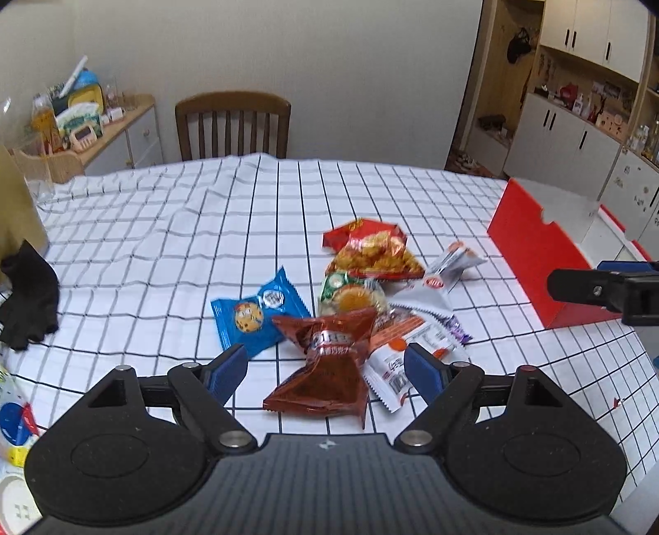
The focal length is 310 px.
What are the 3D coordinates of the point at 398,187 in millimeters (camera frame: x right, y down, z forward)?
(133, -159, 538)

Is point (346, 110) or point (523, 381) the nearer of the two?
point (523, 381)

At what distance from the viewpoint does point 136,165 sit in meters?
0.805

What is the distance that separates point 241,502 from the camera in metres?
0.041

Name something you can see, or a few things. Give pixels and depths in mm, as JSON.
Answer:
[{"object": "snacks", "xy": [358, 296], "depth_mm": 290}]

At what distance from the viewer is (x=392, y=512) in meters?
0.039

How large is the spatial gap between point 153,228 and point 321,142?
96.4 centimetres

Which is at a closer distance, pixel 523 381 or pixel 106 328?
pixel 523 381

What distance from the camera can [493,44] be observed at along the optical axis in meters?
1.994

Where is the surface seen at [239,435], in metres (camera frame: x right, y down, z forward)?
(-0.020, 0.036, 0.061)

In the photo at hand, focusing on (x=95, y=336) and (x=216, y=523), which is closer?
(x=216, y=523)

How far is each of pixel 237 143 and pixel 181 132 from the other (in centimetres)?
23.2

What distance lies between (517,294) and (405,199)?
0.247 m

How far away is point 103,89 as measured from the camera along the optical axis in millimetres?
724

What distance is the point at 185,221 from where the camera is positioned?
40.1 centimetres

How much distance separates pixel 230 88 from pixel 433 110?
0.852 metres

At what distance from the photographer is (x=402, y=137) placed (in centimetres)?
123.2

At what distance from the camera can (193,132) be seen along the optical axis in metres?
1.036
